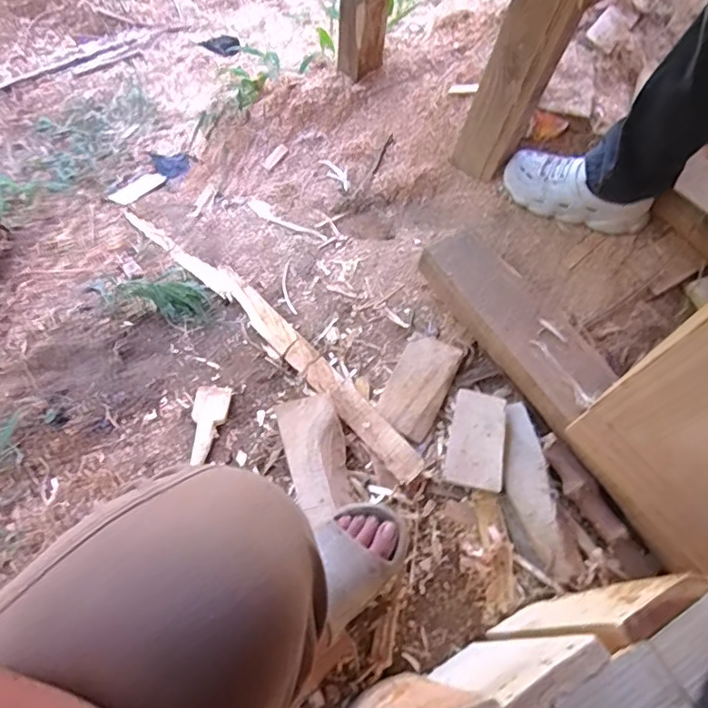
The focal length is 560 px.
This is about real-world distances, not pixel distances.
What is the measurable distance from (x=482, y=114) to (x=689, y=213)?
0.42 meters

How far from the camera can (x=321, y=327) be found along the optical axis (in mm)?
1000

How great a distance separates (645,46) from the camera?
49.75 inches

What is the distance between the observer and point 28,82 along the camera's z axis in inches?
62.42

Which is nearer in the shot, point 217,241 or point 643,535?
point 643,535

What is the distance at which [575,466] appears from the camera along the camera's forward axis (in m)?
0.84

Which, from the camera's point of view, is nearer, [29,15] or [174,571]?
[174,571]

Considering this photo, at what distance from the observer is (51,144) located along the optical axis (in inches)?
55.55

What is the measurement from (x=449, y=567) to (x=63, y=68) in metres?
1.75

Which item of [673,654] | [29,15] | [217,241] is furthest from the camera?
[29,15]

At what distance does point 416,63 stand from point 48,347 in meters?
1.04

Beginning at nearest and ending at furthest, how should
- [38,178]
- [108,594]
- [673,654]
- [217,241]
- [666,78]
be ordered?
[108,594] → [673,654] → [666,78] → [217,241] → [38,178]

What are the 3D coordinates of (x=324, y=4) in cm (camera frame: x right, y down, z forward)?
(-11.1, -131.3, 210.4)

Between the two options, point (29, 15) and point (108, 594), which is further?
point (29, 15)

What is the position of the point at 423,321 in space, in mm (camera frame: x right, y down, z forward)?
(123, -57, 995)

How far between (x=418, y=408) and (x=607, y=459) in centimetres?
28.1

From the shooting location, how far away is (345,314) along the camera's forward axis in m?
1.01

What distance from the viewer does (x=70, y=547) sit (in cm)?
28.4

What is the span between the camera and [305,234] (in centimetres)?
120.3

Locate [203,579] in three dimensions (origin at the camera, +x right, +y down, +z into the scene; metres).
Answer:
(-0.071, 0.107, 0.265)

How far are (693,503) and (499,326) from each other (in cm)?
35.5

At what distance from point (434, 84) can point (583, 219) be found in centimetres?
49.1

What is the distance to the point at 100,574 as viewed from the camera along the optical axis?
270mm
